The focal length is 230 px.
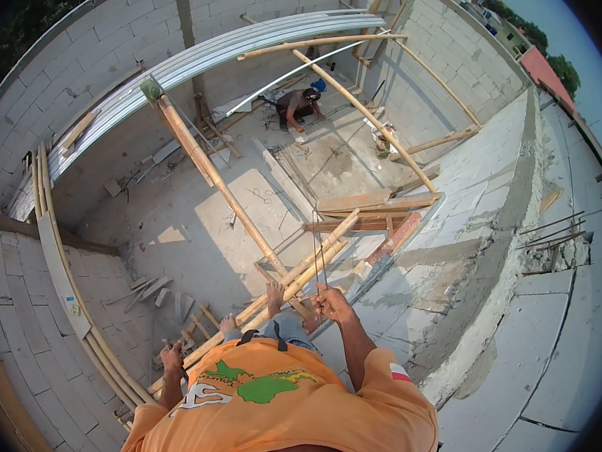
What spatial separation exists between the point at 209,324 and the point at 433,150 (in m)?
4.646

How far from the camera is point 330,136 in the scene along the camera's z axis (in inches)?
144.16

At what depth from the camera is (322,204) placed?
338.7 centimetres

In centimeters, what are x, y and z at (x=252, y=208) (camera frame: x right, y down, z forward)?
(-70.7, -25.3, 334.3)

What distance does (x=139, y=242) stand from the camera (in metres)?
2.775

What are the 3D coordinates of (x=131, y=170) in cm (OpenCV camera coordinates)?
(-271.0, -89.8, 290.1)

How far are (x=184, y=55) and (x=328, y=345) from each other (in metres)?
2.768

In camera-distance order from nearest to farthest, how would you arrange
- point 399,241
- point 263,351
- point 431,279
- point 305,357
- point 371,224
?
1. point 263,351
2. point 305,357
3. point 431,279
4. point 399,241
5. point 371,224

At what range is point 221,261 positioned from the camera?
9.462 feet

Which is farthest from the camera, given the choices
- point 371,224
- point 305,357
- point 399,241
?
point 371,224

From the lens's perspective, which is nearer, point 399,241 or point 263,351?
point 263,351

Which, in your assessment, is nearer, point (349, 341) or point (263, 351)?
point (263, 351)

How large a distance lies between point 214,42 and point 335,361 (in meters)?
2.856

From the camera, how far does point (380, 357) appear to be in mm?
359

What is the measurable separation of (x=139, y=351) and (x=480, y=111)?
5.475 m

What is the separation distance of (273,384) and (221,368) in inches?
4.77

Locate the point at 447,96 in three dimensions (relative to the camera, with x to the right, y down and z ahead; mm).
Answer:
(2325, -2013, 2652)

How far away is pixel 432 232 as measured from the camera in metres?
1.104

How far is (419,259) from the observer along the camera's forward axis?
3.231ft

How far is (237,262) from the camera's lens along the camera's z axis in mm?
2949

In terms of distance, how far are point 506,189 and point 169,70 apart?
2633 millimetres

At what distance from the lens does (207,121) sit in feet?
10.435
